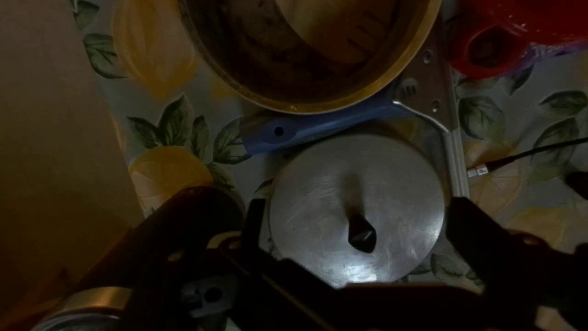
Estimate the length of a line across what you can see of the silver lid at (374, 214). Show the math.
Real size ≈ 14.9 cm
Edge pixels: (282, 168), (434, 244)
Size in the image = √((434 − 282)² + (244 − 168)²) = 170 px
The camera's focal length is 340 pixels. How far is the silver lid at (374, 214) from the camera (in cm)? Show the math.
Depth = focal length × real size ÷ size in the image = 340 × 14.9 ÷ 170 = 29.8 cm
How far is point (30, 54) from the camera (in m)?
0.976
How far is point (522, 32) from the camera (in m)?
0.213
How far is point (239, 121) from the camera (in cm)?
28.4
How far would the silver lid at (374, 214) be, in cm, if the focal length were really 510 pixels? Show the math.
Depth = focal length × real size ÷ size in the image = 510 × 14.9 ÷ 170 = 44.7 cm
